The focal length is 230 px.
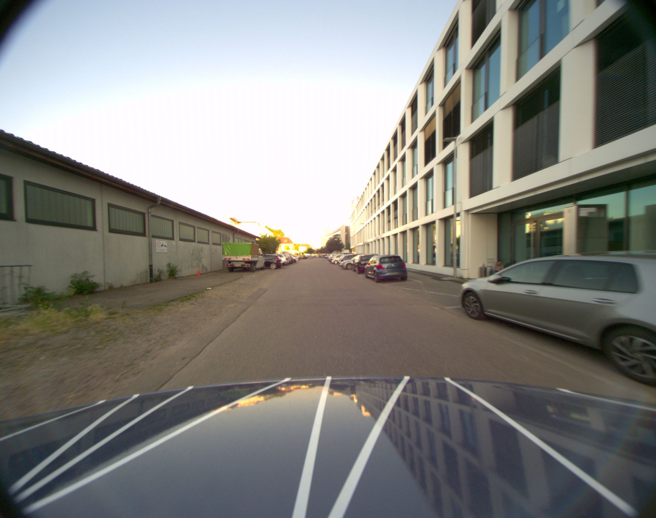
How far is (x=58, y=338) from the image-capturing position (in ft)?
12.3

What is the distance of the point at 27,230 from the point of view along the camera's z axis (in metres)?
5.67

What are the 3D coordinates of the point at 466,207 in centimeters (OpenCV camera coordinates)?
(663, -261, 1117)

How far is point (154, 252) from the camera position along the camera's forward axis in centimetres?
1039

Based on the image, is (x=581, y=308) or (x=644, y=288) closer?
(x=644, y=288)

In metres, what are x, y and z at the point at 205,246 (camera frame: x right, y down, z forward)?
(-8.45, -0.99, 15.70)

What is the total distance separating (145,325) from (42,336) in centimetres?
136

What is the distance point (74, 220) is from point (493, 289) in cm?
1117

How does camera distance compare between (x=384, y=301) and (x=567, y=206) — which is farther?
(x=567, y=206)

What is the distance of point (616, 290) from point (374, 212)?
110 feet

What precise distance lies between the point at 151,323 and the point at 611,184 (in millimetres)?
11720

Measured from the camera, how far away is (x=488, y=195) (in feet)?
31.3

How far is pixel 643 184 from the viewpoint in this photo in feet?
19.5

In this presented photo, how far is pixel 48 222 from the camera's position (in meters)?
6.15

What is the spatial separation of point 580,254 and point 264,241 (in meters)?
30.9

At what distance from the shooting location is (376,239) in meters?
33.0

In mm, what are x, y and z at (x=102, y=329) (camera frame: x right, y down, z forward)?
(-4193, 1257, 4250)

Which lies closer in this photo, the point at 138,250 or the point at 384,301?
the point at 384,301

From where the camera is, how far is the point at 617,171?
5453 mm

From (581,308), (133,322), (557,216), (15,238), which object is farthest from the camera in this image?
(557,216)

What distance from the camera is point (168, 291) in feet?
28.7

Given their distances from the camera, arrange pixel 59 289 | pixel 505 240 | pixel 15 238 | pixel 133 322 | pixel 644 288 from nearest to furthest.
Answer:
pixel 644 288 < pixel 133 322 < pixel 15 238 < pixel 59 289 < pixel 505 240

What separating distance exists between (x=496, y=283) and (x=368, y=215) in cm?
3741
